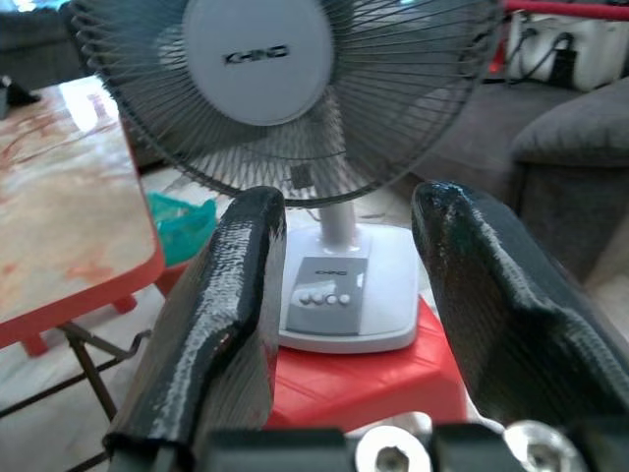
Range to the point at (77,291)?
It's 25.7 centimetres away.
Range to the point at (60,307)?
It's 25.4 centimetres away.
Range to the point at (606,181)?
It's 78.9 centimetres away.
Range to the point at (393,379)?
It's 51.1 centimetres away.
